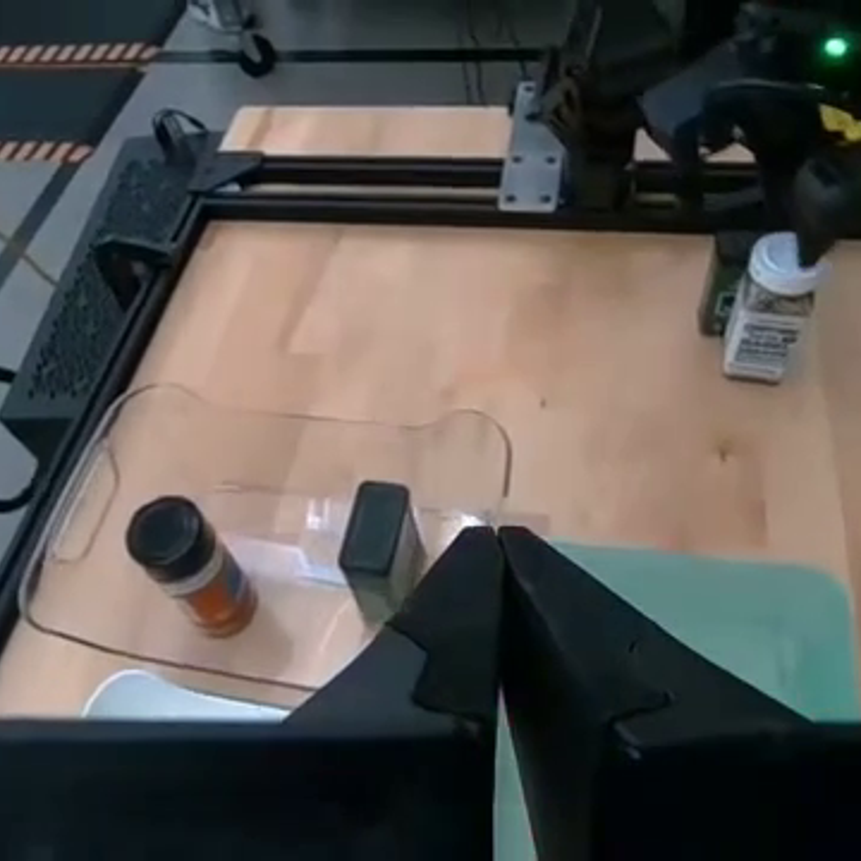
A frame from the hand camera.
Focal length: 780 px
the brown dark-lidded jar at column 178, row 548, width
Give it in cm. My estimate is 4.1 centimetres.
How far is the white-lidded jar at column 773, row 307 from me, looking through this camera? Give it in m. Approximately 0.506 metres.
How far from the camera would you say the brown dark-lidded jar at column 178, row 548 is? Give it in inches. Its depth is about 16.6 inches.
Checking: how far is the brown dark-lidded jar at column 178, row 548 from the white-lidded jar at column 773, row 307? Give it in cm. Around 40.1 centimetres.
